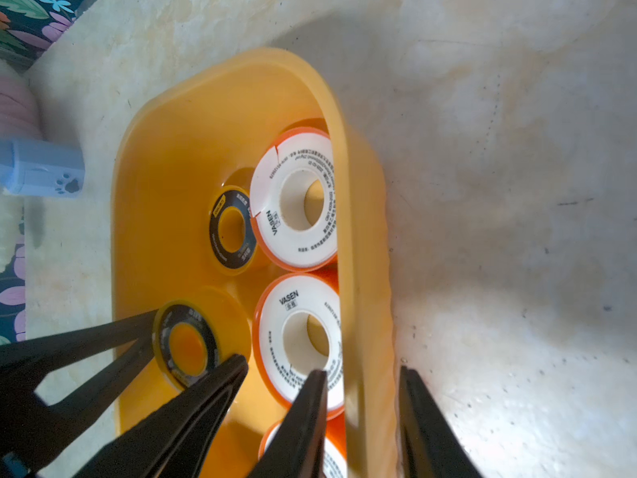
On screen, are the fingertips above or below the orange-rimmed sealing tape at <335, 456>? Above.
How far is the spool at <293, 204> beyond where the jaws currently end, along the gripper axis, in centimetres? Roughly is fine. 8 cm.
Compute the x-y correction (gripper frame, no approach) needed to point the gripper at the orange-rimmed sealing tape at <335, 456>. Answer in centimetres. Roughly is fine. Left: 1 cm / down: 6 cm.
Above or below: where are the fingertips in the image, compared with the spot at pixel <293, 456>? Above.
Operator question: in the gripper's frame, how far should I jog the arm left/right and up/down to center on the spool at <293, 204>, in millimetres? Left: 34 mm / up: 33 mm.
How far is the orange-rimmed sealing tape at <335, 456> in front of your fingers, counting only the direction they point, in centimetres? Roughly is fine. 1 cm.
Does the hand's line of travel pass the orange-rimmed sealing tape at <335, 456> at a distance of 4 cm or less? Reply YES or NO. NO.
